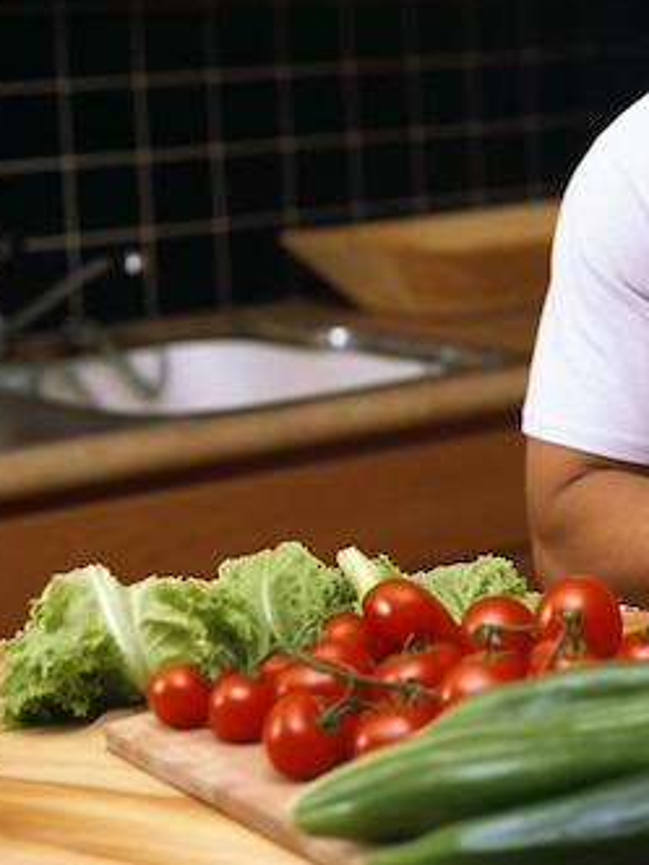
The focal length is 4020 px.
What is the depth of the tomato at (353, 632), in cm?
212.6
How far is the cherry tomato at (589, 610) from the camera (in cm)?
210.6
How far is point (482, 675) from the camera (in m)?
2.007
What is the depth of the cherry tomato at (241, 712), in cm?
206.6
